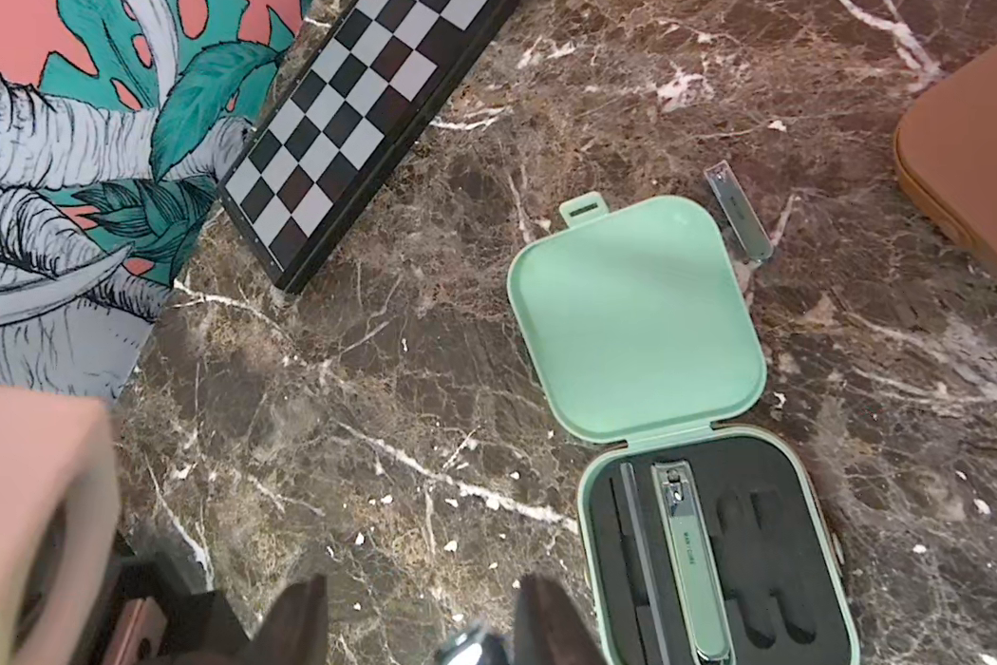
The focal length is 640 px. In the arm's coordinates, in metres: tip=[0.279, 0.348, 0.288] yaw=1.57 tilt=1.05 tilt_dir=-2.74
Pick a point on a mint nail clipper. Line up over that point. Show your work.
Mint nail clipper: at (696, 561)
Where the gripper would land: (748, 590)
Gap right in the picture: about -0.019 m
Gap up in the picture: about 0.011 m
Picture right, in the arm's axes = (cos(yaw), sin(yaw)) = (cos(1.57), sin(1.57)) = (0.001, 1.000)
Picture up, in the arm's axes = (-sin(yaw), cos(yaw)) = (-1.000, 0.001)
Move = gap right * picture right + gap up * picture up = -0.019 * (0.001, 1.000) + 0.011 * (-1.000, 0.001) = (-0.011, -0.019) m
Goal = tip + move = (0.279, 0.348) + (-0.011, -0.019) = (0.268, 0.329) m
Length of the move = sqrt((-0.011)^2 + (-0.019)^2) = 0.022 m
Lined up to begin with (within 0.02 m)? 0.022 >= 0.02, so no
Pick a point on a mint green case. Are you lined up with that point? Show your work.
Mint green case: at (636, 314)
Where the gripper would land: (748, 590)
Gap right in the picture: about -0.020 m
Gap up in the picture: about 0.114 m
Picture right, in the arm's axes = (cos(yaw), sin(yaw)) = (cos(1.57), sin(1.57)) = (0.001, 1.000)
Picture up, in the arm's axes = (-sin(yaw), cos(yaw)) = (-1.000, 0.001)
Move = gap right * picture right + gap up * picture up = -0.020 * (0.001, 1.000) + 0.114 * (-1.000, 0.001) = (-0.114, -0.020) m
Goal = tip + move = (0.279, 0.348) + (-0.114, -0.020) = (0.165, 0.328) m
Length of the move = sqrt((-0.114)^2 + (-0.020)^2) = 0.116 m
Lined up (within 0.02 m)? 0.116 >= 0.02, so no
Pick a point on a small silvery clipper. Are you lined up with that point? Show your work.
Small silvery clipper: at (739, 212)
Where the gripper would land: (748, 590)
Gap right in the picture: about 0.031 m
Gap up in the picture: about 0.173 m
Picture right, in the arm's axes = (cos(yaw), sin(yaw)) = (cos(1.57), sin(1.57)) = (0.001, 1.000)
Picture up, in the arm's axes = (-sin(yaw), cos(yaw)) = (-1.000, 0.001)
Move = gap right * picture right + gap up * picture up = 0.031 * (0.001, 1.000) + 0.173 * (-1.000, 0.001) = (-0.173, 0.031) m
Goal = tip + move = (0.279, 0.348) + (-0.173, 0.031) = (0.106, 0.379) m
Length of the move = sqrt((-0.173)^2 + 0.031^2) = 0.176 m
Lined up (within 0.02 m)? 0.176 >= 0.02, so no
